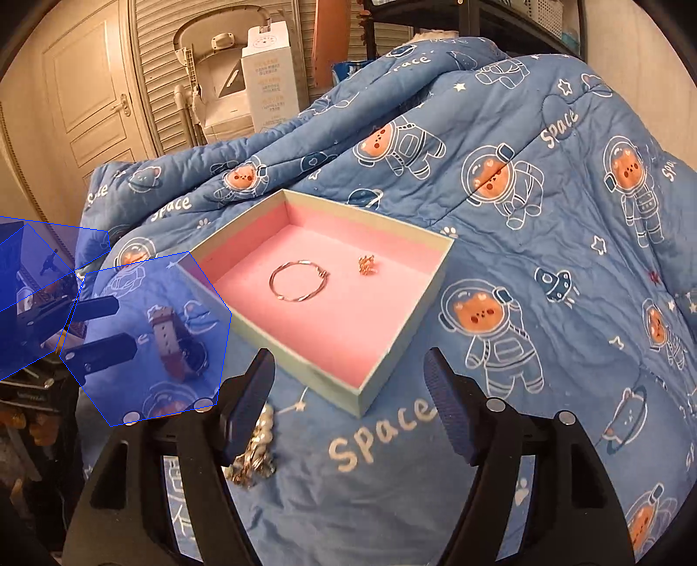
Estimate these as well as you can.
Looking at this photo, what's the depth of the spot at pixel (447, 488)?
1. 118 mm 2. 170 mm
1. 118 mm
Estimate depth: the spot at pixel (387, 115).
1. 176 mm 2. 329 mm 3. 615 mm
2. 329 mm
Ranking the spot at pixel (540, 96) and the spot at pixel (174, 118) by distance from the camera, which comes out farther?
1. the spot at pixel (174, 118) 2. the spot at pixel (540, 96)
1. the spot at pixel (174, 118)
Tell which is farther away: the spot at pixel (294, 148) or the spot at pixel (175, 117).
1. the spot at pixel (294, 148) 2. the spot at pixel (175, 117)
2. the spot at pixel (175, 117)
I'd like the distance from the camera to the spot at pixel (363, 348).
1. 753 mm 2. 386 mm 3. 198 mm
3. 198 mm
